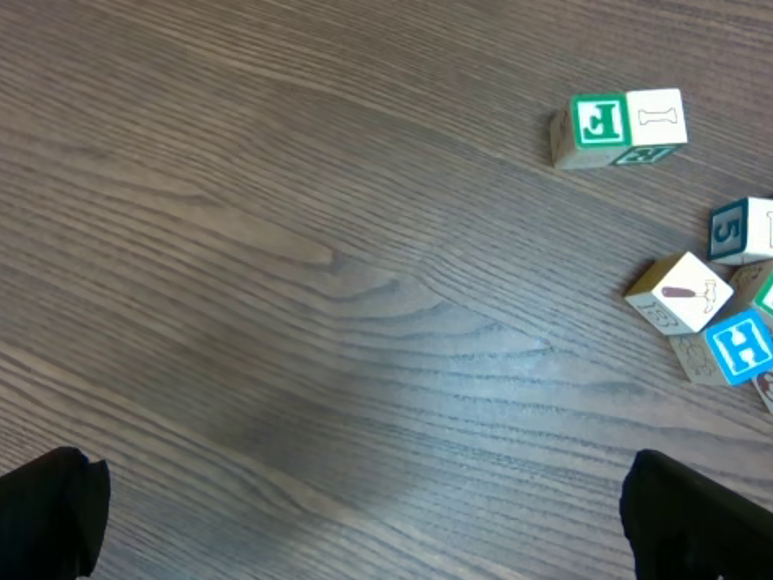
fingertip distance (the blue-faced block near <741, 341>): 259 mm
